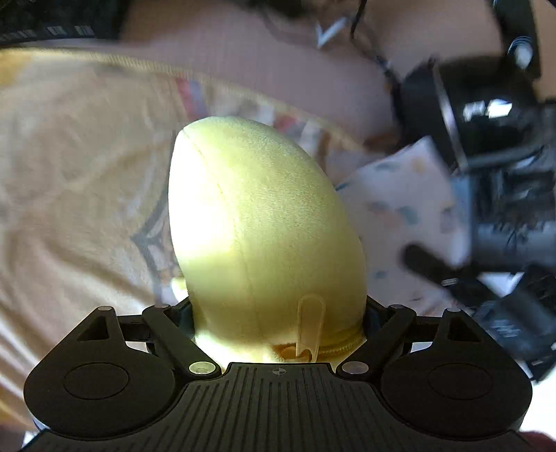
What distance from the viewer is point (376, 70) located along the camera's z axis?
426 mm

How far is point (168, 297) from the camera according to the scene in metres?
0.167

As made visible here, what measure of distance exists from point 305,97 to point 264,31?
0.334 ft

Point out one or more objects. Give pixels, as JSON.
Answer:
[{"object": "yellow plush toy", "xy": [264, 223]}]

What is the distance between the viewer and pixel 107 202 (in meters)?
0.144

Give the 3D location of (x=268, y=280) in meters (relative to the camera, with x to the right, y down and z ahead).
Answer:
(-0.004, 0.019, 0.099)

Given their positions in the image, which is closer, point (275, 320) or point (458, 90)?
point (275, 320)

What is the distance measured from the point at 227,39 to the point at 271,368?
0.284 m

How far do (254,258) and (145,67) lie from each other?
0.183 meters

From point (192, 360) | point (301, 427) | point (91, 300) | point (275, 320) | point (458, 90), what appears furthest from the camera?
point (458, 90)

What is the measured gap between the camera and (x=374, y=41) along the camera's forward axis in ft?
1.264

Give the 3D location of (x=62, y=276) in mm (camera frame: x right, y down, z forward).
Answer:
(-136, 29, 120)

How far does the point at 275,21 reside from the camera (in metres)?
0.257

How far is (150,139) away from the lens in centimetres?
16.5

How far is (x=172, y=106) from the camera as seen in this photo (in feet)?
0.579

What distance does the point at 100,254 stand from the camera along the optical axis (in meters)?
0.140

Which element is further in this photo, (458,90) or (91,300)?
(458,90)

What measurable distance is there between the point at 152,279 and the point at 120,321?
8.6 cm
